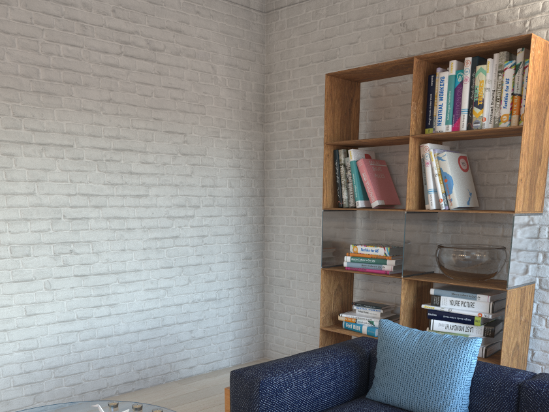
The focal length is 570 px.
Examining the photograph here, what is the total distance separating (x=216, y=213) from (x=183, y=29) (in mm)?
1301

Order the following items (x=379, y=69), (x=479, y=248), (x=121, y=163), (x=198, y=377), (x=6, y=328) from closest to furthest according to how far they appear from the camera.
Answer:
(x=479, y=248) → (x=6, y=328) → (x=379, y=69) → (x=121, y=163) → (x=198, y=377)

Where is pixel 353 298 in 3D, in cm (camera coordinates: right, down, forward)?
(60, 68, 425)

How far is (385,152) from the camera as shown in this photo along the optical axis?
4070 millimetres

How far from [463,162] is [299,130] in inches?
60.2

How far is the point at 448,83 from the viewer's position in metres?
3.38

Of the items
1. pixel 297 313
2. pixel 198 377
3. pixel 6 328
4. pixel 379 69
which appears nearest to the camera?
pixel 6 328

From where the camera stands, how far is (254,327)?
486 cm

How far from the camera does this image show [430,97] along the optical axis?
346 cm

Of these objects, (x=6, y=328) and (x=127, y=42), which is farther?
(x=127, y=42)

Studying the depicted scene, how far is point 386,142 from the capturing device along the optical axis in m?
3.76

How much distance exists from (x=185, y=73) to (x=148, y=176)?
2.63 feet

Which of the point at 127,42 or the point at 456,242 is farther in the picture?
the point at 127,42

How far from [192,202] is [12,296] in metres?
1.48

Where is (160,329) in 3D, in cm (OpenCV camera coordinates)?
(-86, 91, 419)

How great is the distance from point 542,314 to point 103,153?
9.62 ft

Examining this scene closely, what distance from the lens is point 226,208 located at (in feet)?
15.2

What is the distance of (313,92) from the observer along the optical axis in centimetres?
456

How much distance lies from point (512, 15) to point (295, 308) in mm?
2517

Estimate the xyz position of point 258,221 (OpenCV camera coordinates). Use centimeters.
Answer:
(-14, 13, 488)

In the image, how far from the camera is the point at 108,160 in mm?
3940

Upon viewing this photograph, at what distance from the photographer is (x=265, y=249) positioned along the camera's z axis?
494 centimetres

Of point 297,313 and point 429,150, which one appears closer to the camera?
point 429,150
